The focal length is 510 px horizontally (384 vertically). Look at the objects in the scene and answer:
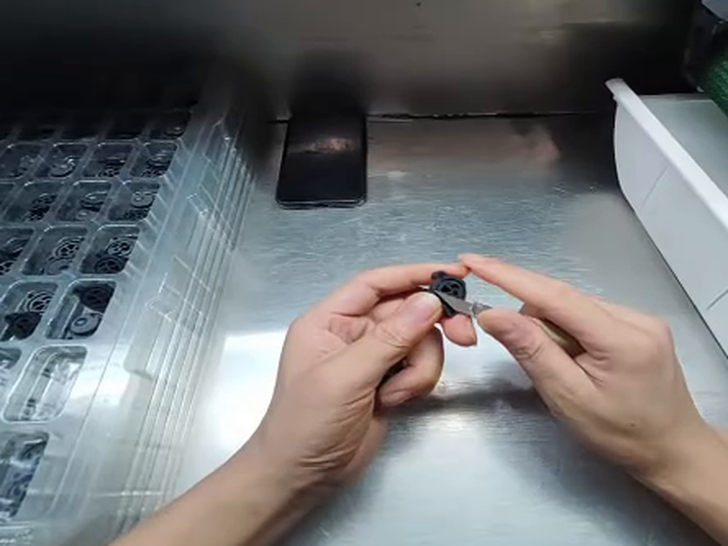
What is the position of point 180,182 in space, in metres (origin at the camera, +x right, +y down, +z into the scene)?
(-0.134, -0.091, 0.383)

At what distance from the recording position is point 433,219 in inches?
17.17

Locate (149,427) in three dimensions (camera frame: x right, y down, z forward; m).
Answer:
(-0.113, 0.106, 0.308)

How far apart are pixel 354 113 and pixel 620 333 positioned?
1.393 ft

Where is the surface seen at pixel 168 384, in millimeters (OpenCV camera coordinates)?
(-111, 82, 326)

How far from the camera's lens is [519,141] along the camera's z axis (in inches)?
19.64

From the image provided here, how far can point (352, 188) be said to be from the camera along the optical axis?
1.545 ft

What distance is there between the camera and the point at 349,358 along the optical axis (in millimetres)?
241

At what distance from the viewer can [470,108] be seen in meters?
0.517

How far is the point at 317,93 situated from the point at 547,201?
0.295 meters

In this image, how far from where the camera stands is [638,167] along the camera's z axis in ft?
1.272

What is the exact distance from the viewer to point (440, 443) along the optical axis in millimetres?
331

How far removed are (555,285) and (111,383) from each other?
235mm

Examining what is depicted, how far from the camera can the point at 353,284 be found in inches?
10.68

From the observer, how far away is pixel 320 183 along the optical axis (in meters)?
0.471
